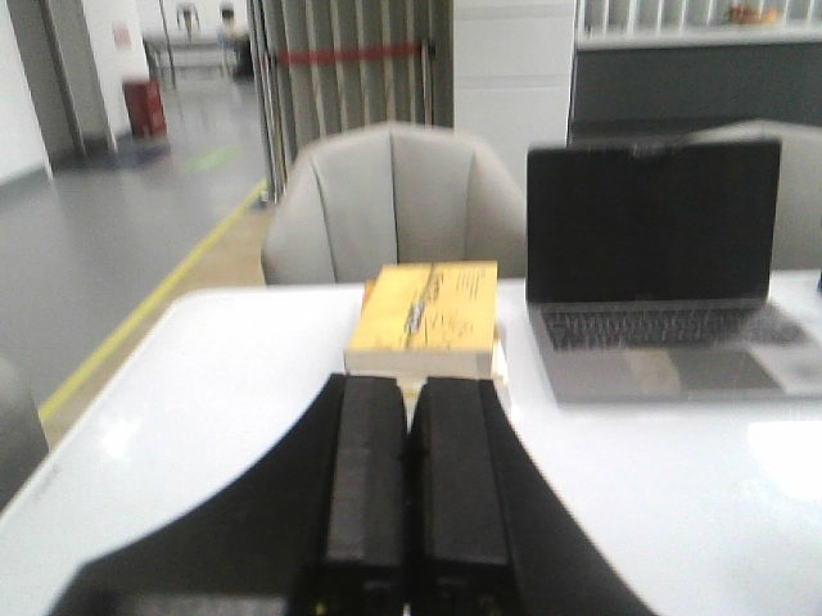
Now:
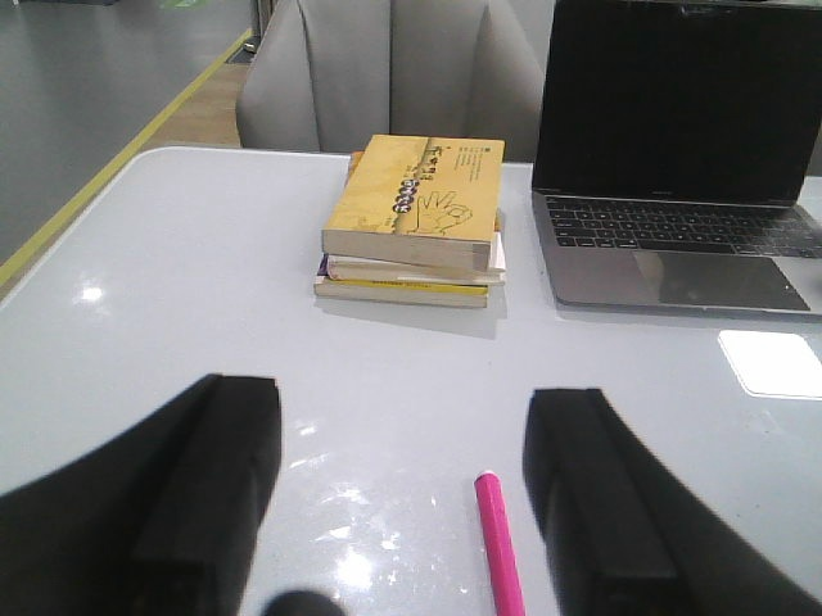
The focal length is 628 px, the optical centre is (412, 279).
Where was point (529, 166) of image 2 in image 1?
[523, 282]
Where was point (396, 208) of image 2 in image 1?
[406, 328]
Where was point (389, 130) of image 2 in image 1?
[397, 259]
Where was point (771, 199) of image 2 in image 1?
[743, 293]
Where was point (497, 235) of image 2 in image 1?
[497, 345]
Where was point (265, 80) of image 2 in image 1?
[285, 228]
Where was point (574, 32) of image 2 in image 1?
[546, 170]
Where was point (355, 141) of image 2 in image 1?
[367, 271]
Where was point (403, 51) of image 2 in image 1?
[405, 194]
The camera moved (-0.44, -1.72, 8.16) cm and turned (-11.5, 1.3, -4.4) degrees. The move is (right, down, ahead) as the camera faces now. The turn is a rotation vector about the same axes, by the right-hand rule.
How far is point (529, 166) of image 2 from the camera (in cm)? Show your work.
Same point in image 1: (523, 282)
Lens distortion: small
With the camera's turn undone = (523, 282) rotated by (11.5, -1.3, 4.4) degrees = (515, 163)
Disparity in x = 515 - 529 = -14 px
Pixels from centre = 515 - 412 = 103 px
Depth = (focal length * move right - pixels from centre * move ahead) / disparity = (628 * (-0.44) - 103 * 8.16) / (-14) = (-276.32 - 840.48) / (-14) = -1116.8 / (-14) = 79.8 cm
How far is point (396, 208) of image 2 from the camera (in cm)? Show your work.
Same point in image 1: (406, 328)
Lens distortion: small
With the camera's turn undone = (406, 328) rotated by (11.5, -1.3, 4.4) degrees = (393, 200)
Disparity in y = 200 - 208 = -8 px, too small to triangulate
Depth ~ 56.3 cm
